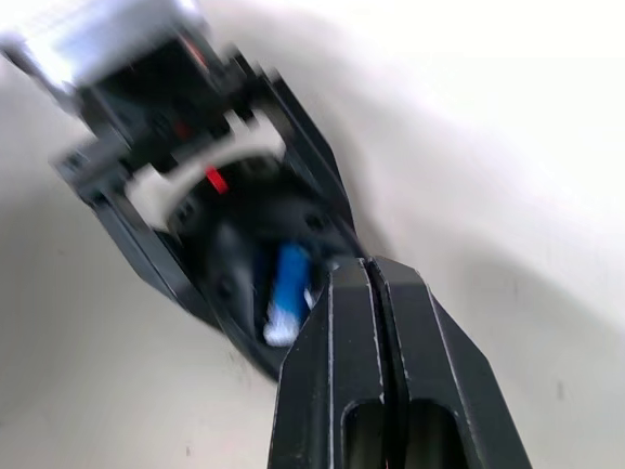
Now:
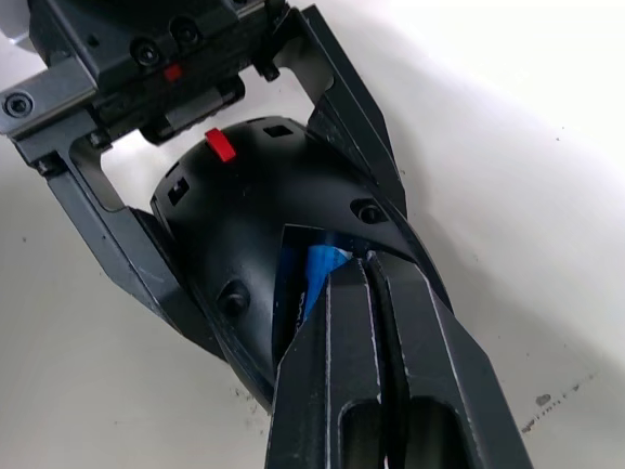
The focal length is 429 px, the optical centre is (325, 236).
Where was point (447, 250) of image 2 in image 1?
[388, 248]
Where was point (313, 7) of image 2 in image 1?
[279, 78]
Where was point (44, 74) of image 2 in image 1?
[93, 141]
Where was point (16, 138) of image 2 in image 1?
[77, 185]
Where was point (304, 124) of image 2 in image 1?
[281, 154]
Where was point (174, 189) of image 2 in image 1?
[184, 213]
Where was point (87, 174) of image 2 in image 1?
[122, 206]
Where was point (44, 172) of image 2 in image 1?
[95, 207]
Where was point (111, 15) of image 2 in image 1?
[137, 101]
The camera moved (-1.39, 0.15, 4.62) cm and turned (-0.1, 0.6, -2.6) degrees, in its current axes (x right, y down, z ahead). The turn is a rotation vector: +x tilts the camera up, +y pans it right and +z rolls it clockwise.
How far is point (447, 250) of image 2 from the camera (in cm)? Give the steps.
In image 1: (388, 248)
Lens distortion: small
Without the rotation = (388, 248) rotated by (0.1, -0.6, 2.6) degrees = (383, 250)
Shift in x = 383 − 447 = -64 px
Pixels from centre = 383 − 325 = 58 px
Depth = (focal length × move right − pixels from centre × move ahead) ÷ shift = (429 × (-1.39) − 58 × 4.62) ÷ (-64) = (-596.31 − 267.96) ÷ (-64) = -864.27 ÷ (-64) = 13.5 cm
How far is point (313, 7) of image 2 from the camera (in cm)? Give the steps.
In image 1: (279, 78)
Lens distortion: small
Without the rotation = (279, 78) rotated by (0.1, -0.6, 2.6) degrees = (282, 75)
Shift in y = 75 − 7 = 68 px
Pixels from centre = 75 − 236 = -161 px
Depth = (focal length × move down − pixels from centre × move ahead) ÷ shift = (429 × 0.15 − (-161) × 4.62) ÷ 68 = (64.35 − (-743.82)) ÷ 68 = 808.17 ÷ 68 = 11.9 cm
